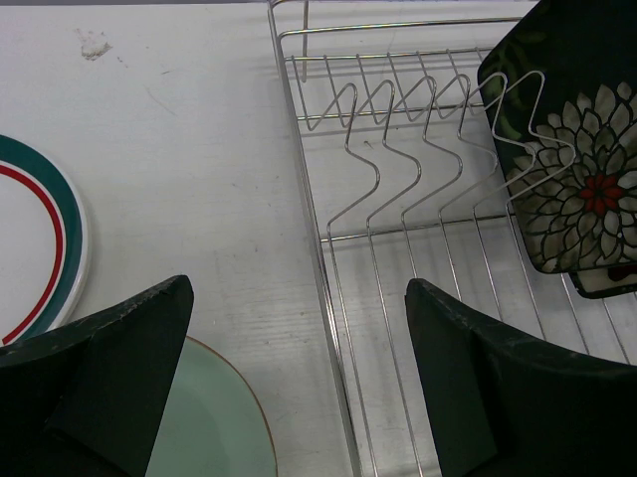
Is the gripper more to the left than the white teal-rimmed plate at (x=43, y=216) is?
(A) No
(B) Yes
(A) No
fingers to the black floral plate at (x=578, y=218) how far
(A) 151 millimetres
(B) 95 millimetres
(C) 239 millimetres
(C) 239 millimetres
Going 200 millimetres along the direction the fingers point: short of the white teal-rimmed plate at (x=43, y=216) still?
(A) Yes
(B) No
(B) No
